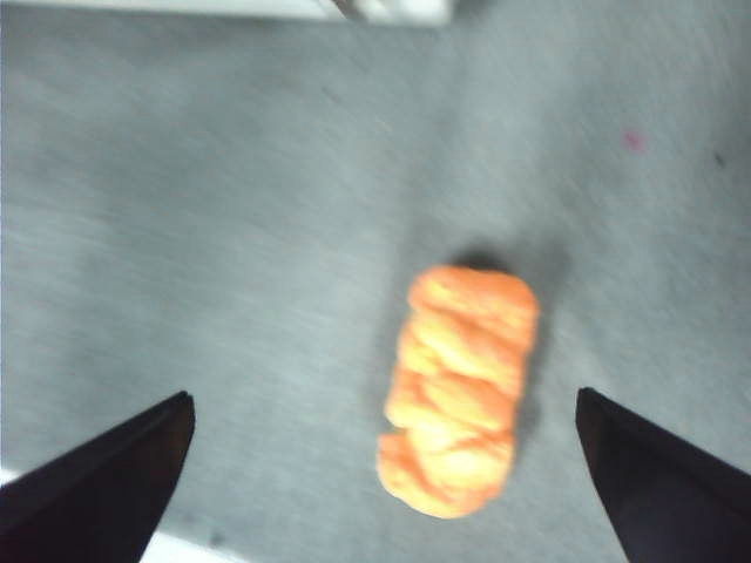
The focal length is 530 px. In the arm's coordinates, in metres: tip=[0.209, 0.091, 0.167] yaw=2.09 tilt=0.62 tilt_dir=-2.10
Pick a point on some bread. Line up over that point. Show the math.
Bread: at (460, 387)
Where the gripper would land: (468, 388)
Offset right in the image ≈ -0.004 m
Offset up in the image ≈ 0.000 m
Image right, in the arm's axes = (cos(yaw), sin(yaw)) = (cos(2.09), sin(2.09)) = (-0.496, 0.868)
Image up, in the arm's axes = (-sin(yaw), cos(yaw)) = (-0.868, -0.496)
Move = offset right · image right + offset up · image up = -0.004 · (-0.496, 0.868) + 0.000 · (-0.868, -0.496) = (0.002, -0.003) m
New position = tip + move = (0.209, 0.091) + (0.002, -0.003) = (0.211, 0.088) m
Distance to move = √(0.002² + (-0.003)²) = 0.004 m
Lined up already (within 0.02 m)? 0.004 < 0.02, so yes
